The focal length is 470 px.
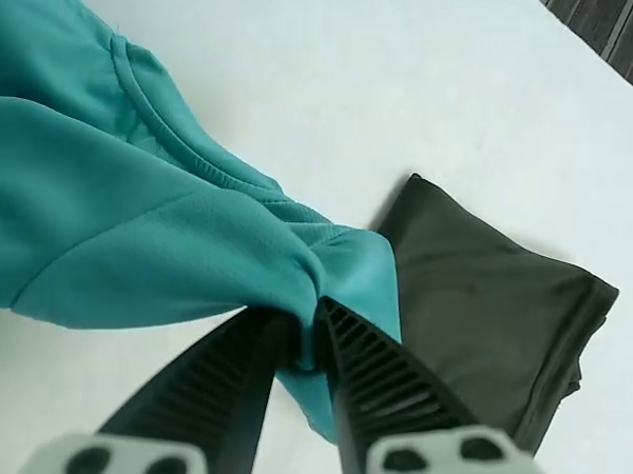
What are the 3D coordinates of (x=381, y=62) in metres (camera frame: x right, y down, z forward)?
(0.044, -0.117, 0.319)

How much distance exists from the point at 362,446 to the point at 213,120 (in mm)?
244

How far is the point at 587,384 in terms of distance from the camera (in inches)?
13.63

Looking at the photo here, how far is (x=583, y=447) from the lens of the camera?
34.3 centimetres

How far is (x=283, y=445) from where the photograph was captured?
290mm

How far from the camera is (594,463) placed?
0.34 metres

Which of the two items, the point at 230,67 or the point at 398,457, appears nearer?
the point at 398,457

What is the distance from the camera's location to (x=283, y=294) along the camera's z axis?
129 mm

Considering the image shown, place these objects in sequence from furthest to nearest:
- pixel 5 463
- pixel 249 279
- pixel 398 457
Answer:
pixel 5 463, pixel 249 279, pixel 398 457

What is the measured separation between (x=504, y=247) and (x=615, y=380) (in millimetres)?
146

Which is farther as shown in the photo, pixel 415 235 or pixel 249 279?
pixel 415 235

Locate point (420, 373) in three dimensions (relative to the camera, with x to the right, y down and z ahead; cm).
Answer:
(2.1, 2.8, 9.6)

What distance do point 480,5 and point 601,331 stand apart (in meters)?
0.26

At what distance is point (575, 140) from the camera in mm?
356

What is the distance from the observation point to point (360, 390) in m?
0.09

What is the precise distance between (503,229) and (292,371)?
25.0 cm

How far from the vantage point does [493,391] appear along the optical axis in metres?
0.30

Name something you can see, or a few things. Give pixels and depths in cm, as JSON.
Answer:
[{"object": "folded dark shirt", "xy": [488, 302], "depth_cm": 31.0}, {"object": "ribbed neckline", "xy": [184, 155], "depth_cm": 22.9}]
